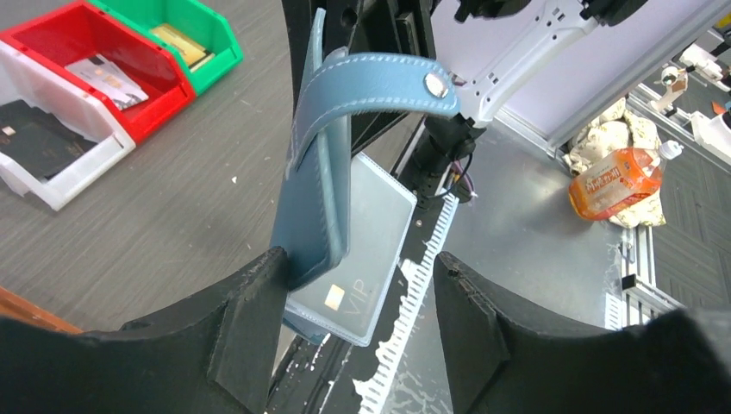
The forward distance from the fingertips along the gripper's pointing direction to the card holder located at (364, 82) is 22 mm.
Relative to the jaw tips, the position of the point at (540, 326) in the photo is lower.
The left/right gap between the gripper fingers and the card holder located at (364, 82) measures 2 mm right.
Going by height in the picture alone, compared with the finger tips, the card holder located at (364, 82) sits higher.
